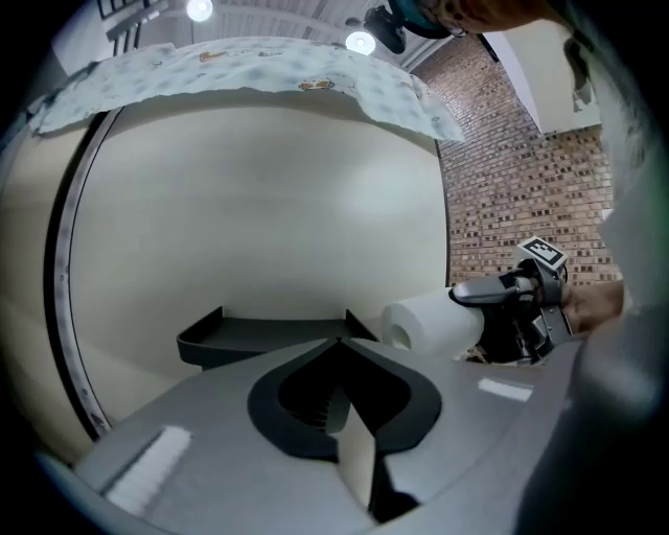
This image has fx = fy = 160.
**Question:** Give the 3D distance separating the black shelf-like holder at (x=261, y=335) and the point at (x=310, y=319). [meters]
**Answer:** 0.076m

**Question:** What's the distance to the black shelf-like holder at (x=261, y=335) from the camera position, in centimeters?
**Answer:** 15.4cm

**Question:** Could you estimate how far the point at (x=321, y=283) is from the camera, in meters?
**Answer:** 0.220m

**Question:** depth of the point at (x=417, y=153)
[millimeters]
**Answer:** 282mm

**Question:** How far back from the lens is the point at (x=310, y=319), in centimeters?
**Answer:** 21.4cm

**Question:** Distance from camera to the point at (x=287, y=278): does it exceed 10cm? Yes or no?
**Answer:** yes

